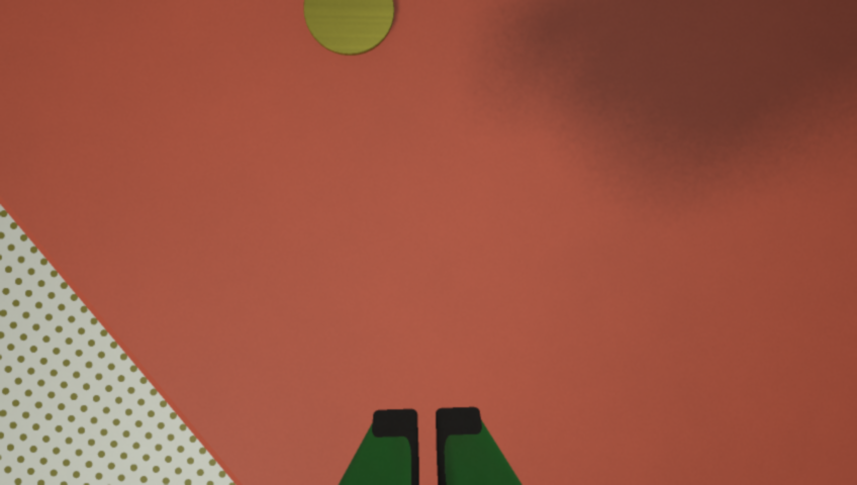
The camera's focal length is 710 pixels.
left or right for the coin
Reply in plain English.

To center on the coin, the arm must translate left.

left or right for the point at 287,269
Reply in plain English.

To center on the point at 287,269, the arm must translate left.

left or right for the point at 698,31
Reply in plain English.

To center on the point at 698,31, the arm must translate right.

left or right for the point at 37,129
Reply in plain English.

To center on the point at 37,129, the arm must translate left.

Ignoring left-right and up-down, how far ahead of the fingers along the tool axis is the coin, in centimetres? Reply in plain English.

The approach depth from the fingertips to the coin is about 10.2 cm.

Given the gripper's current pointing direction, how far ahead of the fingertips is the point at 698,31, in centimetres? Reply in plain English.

In the gripper's forward direction, the gap from the tips to the point at 698,31 measures 11.0 cm.

